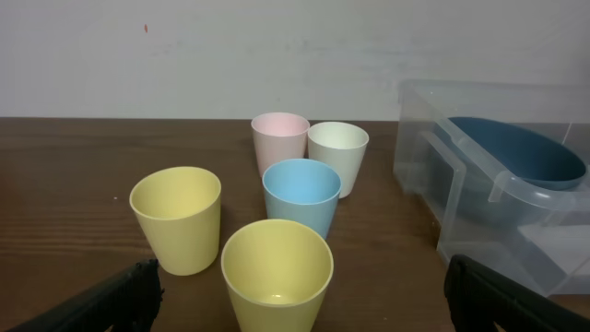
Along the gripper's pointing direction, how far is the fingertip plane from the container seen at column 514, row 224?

12.5 cm

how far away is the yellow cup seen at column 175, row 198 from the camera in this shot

29.3 cm

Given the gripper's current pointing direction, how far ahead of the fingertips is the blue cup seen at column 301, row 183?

21.1 cm

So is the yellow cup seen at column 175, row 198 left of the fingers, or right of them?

left

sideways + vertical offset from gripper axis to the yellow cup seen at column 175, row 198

11.9 cm left, 8.5 cm down

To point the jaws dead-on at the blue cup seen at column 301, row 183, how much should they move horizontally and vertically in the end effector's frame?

0.5 cm right, 8.6 cm down

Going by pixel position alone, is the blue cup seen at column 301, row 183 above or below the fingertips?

above

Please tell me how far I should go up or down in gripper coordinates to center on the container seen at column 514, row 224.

7.6 cm down

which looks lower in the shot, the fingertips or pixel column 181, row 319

pixel column 181, row 319

